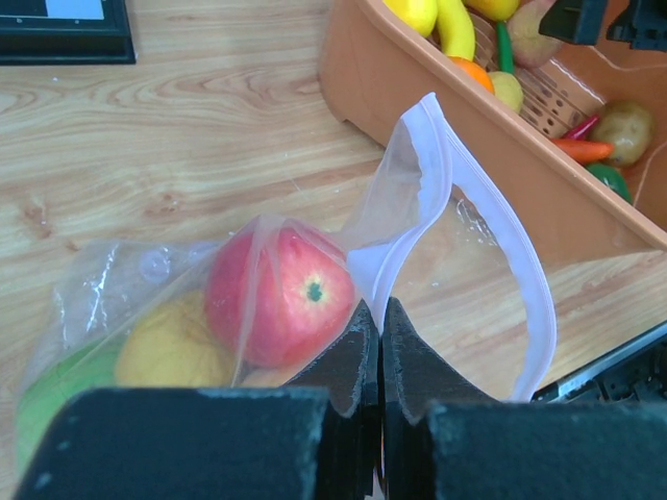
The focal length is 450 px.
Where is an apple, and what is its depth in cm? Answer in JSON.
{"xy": [280, 289], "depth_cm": 22.8}
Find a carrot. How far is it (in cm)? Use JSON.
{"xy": [587, 151], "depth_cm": 45.4}
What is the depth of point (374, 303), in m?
0.130
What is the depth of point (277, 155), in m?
0.411
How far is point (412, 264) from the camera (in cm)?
43.6
